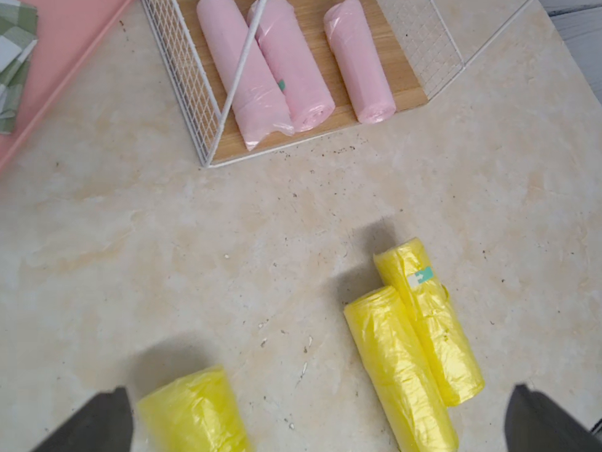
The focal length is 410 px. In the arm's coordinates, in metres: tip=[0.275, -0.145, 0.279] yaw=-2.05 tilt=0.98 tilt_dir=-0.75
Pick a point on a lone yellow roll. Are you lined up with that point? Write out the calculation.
Lone yellow roll: pixel (208, 439)
Where the gripper would land if lowered straight down: (188, 393)
Gap right in the image ≈ 0.015 m
Gap up in the image ≈ -0.025 m
Image right, in the arm's axes = (cos(yaw), sin(yaw)) = (cos(-2.05), sin(-2.05)) = (-0.461, -0.887)
Image up, in the arm's axes = (-sin(yaw), cos(yaw)) = (0.887, -0.461)
Move = gap right · image right + gap up · image up = 0.015 · (-0.461, -0.887) + (-0.025) · (0.887, -0.461) = (-0.029, -0.002) m
Target = tip + move = (0.275, -0.145) + (-0.029, -0.002) = (0.246, -0.147) m
Distance to move = √((-0.029)² + (-0.002)²) = 0.029 m
Lined up (within 0.02 m)? 0.029 ≥ 0.02, so no
